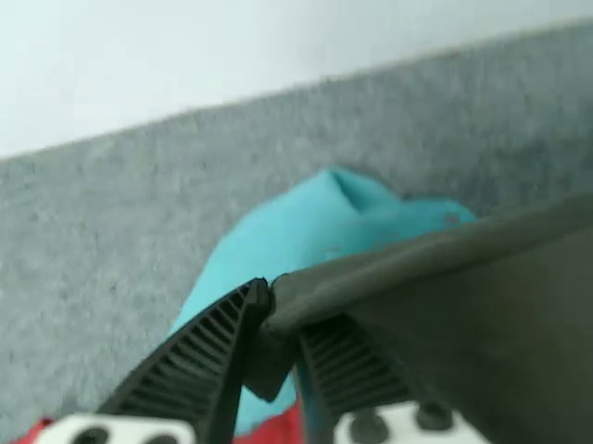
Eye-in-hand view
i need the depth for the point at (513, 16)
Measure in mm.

283 mm or so.

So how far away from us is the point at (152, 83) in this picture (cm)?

The camera is 29.5 cm from the point at (152, 83).

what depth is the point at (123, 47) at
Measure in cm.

About 26.6 cm.

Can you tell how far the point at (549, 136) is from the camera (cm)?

Maybe 26.4 cm.

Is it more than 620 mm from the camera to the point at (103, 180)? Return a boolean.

False

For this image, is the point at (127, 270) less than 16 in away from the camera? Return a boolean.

True

